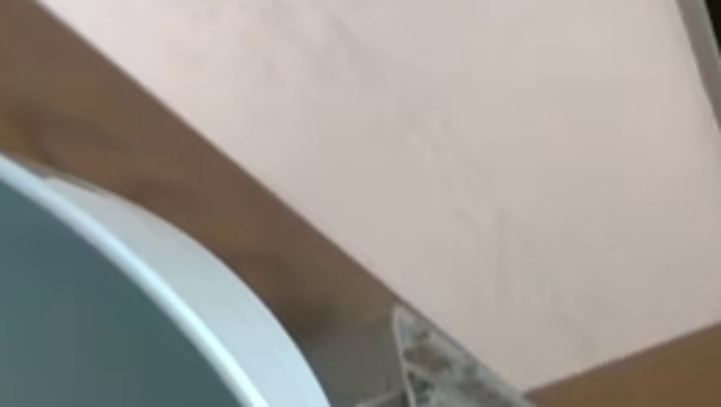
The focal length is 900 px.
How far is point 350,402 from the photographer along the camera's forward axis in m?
0.602

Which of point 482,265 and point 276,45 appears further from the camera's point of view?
point 482,265

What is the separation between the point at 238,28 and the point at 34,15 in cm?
13.2

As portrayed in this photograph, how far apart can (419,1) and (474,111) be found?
0.133 meters

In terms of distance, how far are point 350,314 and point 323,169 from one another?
5.81 inches

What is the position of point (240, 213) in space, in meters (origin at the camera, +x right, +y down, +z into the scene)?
(-0.094, 0.008, 0.708)

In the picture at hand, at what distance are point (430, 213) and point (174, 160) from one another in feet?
0.905

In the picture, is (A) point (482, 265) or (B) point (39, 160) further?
(A) point (482, 265)

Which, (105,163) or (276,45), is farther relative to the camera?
(276,45)

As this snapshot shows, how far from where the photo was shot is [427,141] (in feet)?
2.464

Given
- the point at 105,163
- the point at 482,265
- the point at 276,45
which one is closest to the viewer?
the point at 105,163

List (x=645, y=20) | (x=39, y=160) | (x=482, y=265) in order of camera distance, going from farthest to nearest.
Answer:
(x=482, y=265) > (x=645, y=20) > (x=39, y=160)

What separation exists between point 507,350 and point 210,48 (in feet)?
2.027

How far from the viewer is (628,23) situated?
68.6 centimetres

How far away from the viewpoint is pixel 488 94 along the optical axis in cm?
72.1

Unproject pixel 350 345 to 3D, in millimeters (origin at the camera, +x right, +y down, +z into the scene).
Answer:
(-7, 99, 621)

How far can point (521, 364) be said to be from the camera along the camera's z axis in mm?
1134

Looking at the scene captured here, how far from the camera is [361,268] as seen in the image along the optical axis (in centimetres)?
88.7

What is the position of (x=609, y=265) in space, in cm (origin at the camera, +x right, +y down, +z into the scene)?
(27.1, 6.8, 97.1)

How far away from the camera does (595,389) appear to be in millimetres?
1182

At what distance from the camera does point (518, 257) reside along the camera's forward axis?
921mm

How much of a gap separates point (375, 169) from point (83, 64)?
267 millimetres

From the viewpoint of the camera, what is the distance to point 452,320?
3.298 feet
